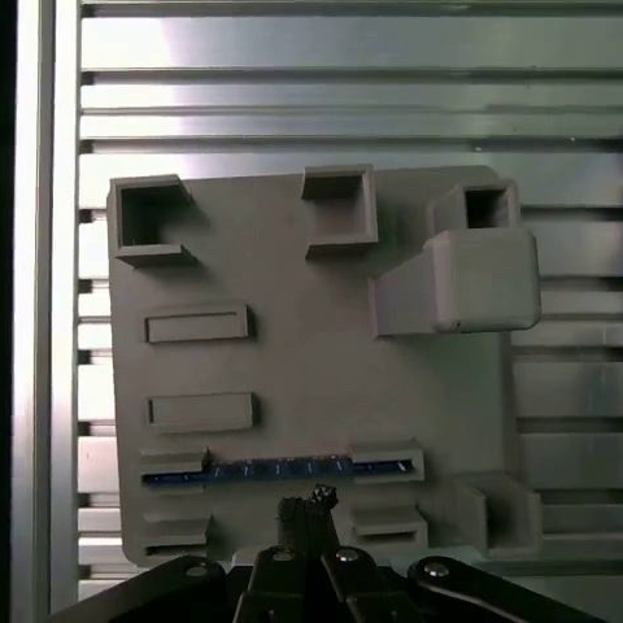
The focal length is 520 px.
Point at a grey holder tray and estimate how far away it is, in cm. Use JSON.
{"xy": [306, 321], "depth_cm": 27.8}
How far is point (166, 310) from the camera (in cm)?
26.8
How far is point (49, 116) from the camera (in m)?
0.291
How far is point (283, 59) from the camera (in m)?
0.290
